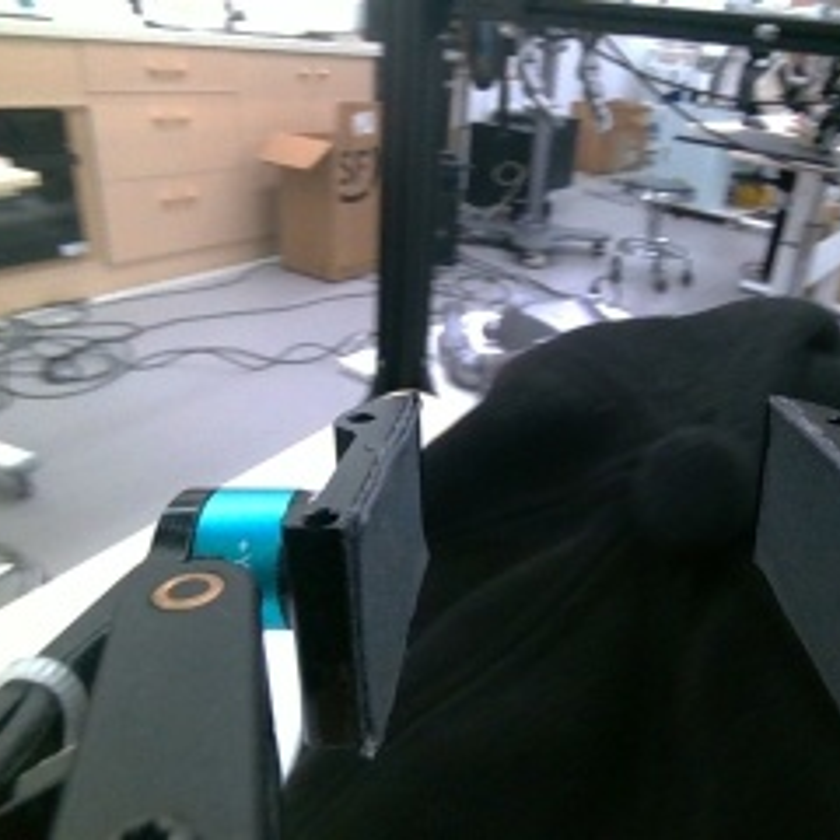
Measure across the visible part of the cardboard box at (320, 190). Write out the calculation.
Actual size ≈ 54.0 cm
Edge pixels: (320, 134), (320, 278)
Size in pixels = 278 − 134 = 144 px
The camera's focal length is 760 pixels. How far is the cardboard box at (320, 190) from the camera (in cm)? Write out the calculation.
Depth = focal length × actual size ÷ size in pixels = 760 × 54.0 ÷ 144 = 285.0 cm
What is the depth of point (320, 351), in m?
2.386
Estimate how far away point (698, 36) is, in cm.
101.9
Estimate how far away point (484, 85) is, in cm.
359.6
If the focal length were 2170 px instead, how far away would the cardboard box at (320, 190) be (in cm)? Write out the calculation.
Depth = focal length × actual size ÷ size in pixels = 2170 × 54.0 ÷ 144 = 813.8 cm
